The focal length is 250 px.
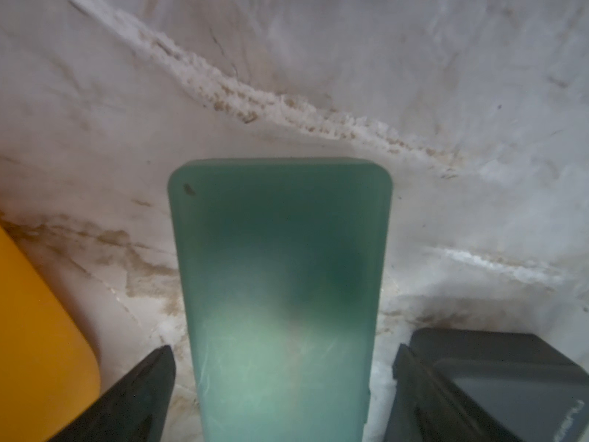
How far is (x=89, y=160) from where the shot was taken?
93 millimetres

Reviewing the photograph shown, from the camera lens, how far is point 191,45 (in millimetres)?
83

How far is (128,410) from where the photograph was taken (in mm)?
69

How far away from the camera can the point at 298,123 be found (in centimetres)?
9.3

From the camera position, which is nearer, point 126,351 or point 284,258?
point 284,258

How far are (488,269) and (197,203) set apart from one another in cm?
12.7

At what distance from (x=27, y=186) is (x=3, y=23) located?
52mm

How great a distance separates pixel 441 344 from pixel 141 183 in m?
0.14

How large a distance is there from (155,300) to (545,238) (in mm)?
175

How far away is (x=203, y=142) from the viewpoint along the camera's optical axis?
0.306 feet

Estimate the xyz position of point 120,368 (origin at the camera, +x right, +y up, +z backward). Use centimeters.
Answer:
(-8.9, -7.0, -12.3)

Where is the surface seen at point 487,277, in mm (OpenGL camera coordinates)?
(88, -24, -116)

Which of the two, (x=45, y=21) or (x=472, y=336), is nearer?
(x=45, y=21)

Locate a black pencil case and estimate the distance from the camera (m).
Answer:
(503, 374), 0.103 m

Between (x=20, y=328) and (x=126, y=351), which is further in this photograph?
(x=126, y=351)

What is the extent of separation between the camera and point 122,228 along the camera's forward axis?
0.10 meters

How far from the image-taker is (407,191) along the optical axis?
0.10 m

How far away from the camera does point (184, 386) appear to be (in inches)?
5.07
